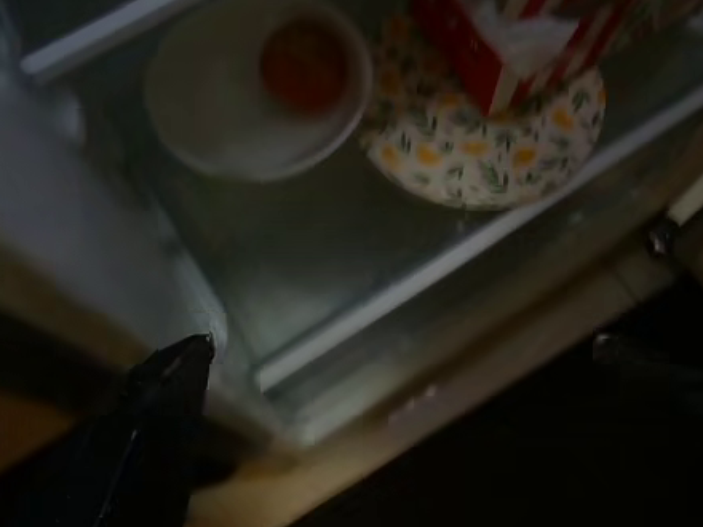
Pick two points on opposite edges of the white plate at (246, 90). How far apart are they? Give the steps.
Physical size: about 15.2 cm
Edge pixels: (155, 130), (364, 41)
Size in pixels = sqrt((364 - 155)^2 + (130 - 41)^2) = 227 px
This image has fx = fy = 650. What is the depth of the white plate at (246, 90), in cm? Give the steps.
Distance = focal length * physical size / size in pixels = 650 * 15.2 / 227 = 43.5 cm
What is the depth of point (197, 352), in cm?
10.3
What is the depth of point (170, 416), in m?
0.088
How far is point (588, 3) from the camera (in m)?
0.402
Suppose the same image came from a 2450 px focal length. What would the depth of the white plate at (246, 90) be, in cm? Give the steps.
Distance = focal length * physical size / size in pixels = 2450 * 15.2 / 227 = 164.1 cm
